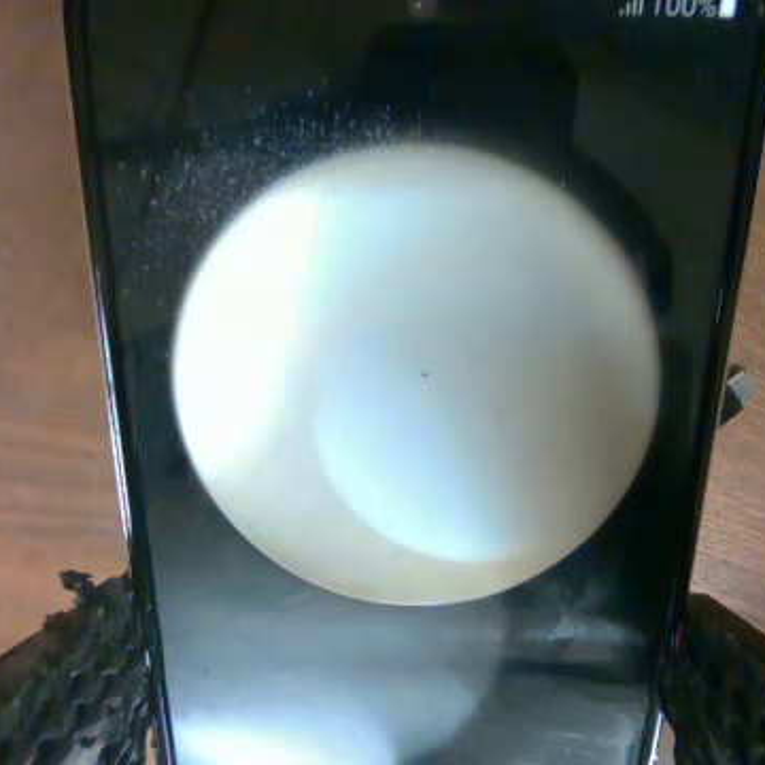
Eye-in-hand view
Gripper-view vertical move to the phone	up
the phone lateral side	left
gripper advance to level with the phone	0.7 cm
